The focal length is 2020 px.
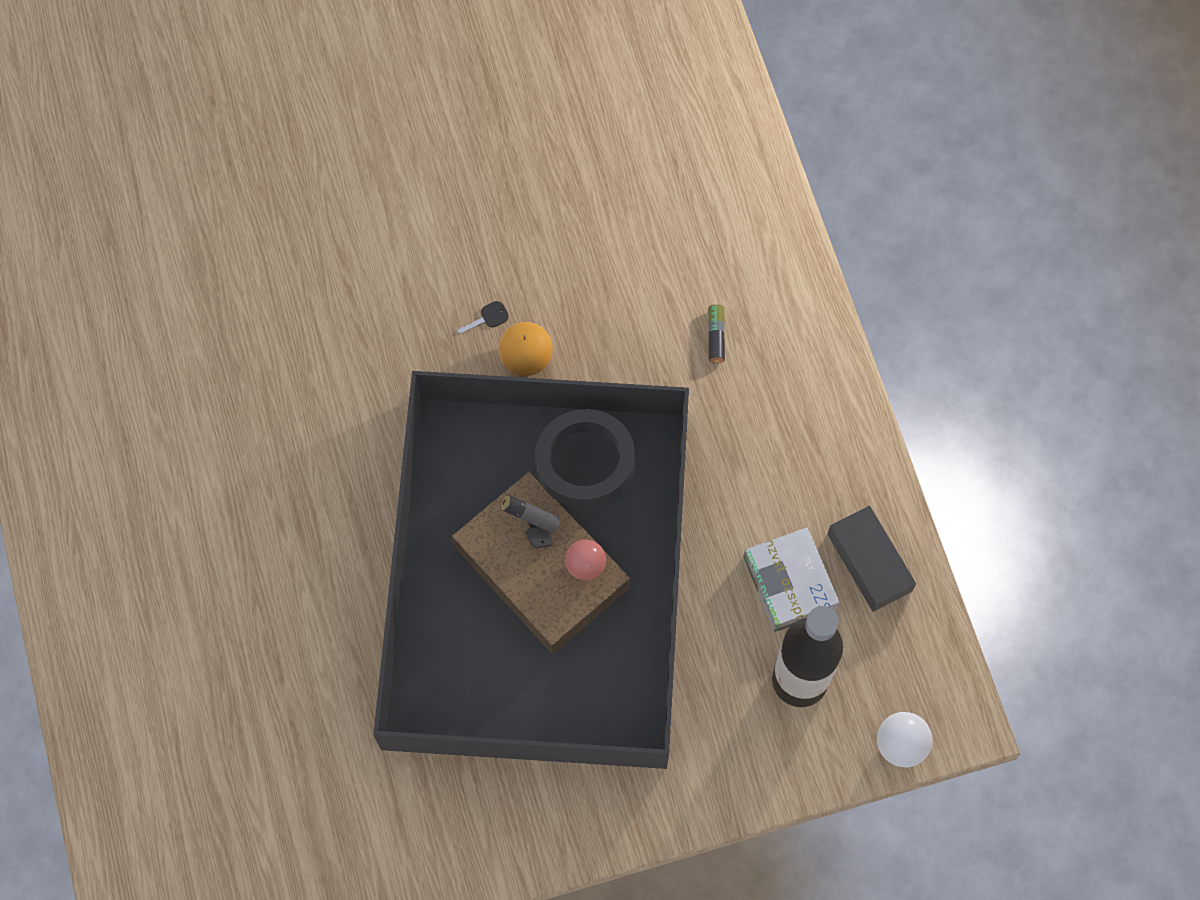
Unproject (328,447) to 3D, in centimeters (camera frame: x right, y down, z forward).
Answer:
(-30.0, -0.3, 223.4)

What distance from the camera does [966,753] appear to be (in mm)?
2115

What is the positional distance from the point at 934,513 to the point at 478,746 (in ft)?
3.990

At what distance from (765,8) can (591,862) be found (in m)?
1.783

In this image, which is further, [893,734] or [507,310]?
[507,310]

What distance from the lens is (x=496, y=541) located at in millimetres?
2151

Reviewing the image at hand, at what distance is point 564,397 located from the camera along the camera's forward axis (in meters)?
2.217

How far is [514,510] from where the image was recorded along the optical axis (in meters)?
2.114

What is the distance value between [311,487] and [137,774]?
0.358 metres

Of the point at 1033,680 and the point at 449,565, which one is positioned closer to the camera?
the point at 449,565

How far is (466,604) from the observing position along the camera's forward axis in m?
2.168

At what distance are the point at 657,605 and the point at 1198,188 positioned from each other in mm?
1550

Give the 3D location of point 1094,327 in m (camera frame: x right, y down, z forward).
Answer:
(0.781, -0.193, 3.190)

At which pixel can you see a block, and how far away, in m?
(871,558), 2.155 m

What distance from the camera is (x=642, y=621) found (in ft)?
7.091

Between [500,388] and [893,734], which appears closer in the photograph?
[893,734]

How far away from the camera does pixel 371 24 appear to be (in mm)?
2422

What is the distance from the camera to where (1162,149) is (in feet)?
10.828
